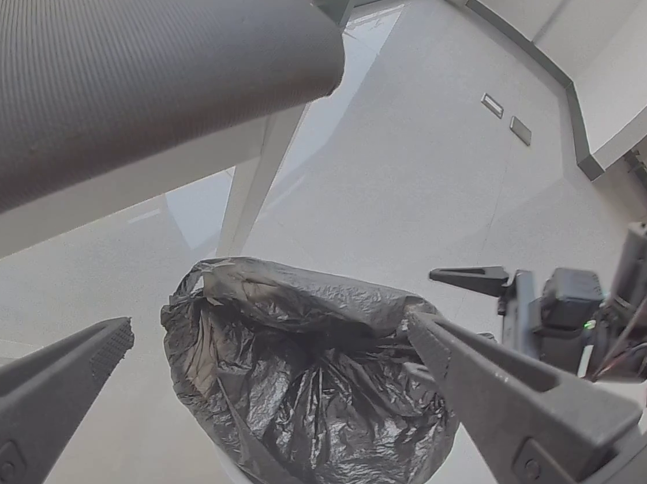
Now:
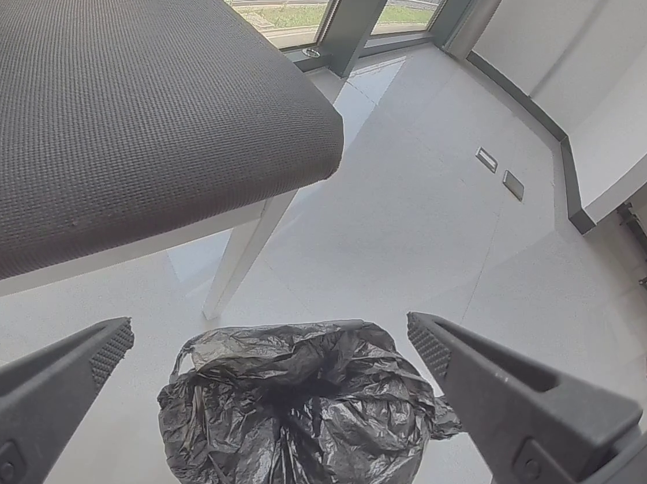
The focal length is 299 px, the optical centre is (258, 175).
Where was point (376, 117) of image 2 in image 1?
[377, 67]
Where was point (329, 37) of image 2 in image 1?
out of view
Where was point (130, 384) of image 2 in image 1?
[148, 354]
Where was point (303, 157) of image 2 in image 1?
[300, 65]
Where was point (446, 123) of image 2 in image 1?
[449, 70]
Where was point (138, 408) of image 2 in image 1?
[155, 377]
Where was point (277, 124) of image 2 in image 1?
[268, 30]
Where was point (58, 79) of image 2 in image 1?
[20, 10]
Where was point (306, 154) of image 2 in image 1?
[303, 62]
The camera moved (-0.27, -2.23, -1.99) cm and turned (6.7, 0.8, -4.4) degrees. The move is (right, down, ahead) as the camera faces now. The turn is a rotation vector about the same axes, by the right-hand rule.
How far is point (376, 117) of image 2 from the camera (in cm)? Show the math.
In image 1: (377, 67)
Lens distortion: too large to triangulate
Depth by eye: about 105.1 cm
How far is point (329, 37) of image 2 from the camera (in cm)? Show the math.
In image 1: out of view, so can't triangulate
Depth by eye: about 110.0 cm
